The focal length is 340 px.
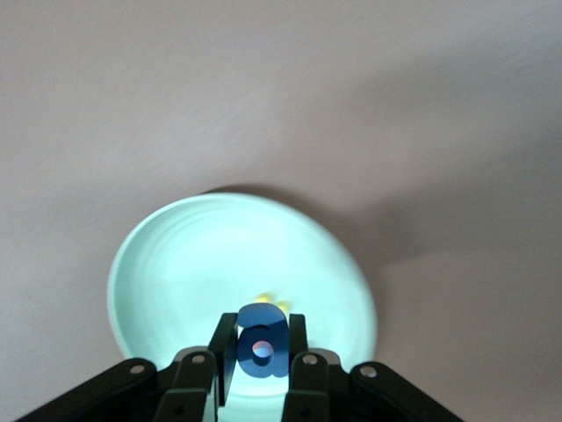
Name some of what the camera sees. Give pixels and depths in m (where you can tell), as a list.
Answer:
- green plate [176, 264]: 0.269 m
- yellow lowercase letter [283, 307]

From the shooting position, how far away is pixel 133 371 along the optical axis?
0.107 meters

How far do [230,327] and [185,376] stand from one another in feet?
0.132

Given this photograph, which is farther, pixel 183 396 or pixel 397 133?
pixel 397 133

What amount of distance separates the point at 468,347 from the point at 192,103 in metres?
0.270

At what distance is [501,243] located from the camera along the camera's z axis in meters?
0.229

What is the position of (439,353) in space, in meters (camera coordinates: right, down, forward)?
(0.119, 0.107, 0.259)

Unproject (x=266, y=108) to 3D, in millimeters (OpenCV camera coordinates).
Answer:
(-12, -71, 229)

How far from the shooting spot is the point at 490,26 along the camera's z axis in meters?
0.196

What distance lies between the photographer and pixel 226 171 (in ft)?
0.806

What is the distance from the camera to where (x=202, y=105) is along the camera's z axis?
0.236m

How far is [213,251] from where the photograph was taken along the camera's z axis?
0.260m

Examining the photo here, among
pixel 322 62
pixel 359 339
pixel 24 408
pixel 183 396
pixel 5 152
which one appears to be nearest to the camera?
pixel 183 396

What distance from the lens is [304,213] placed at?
0.801 ft

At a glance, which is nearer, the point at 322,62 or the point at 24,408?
the point at 322,62

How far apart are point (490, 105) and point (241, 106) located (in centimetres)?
15.8

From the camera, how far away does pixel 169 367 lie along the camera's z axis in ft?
0.395

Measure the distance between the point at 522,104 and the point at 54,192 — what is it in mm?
343
